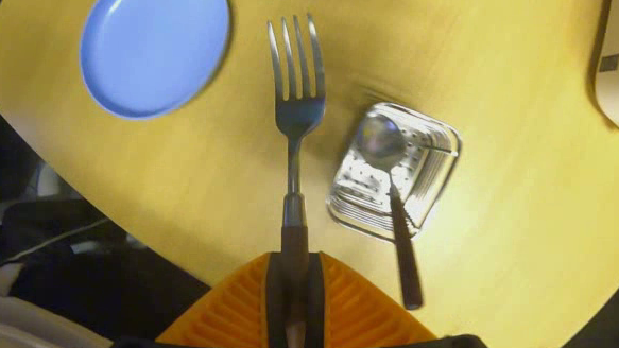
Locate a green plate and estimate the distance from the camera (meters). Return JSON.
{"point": null, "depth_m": null}
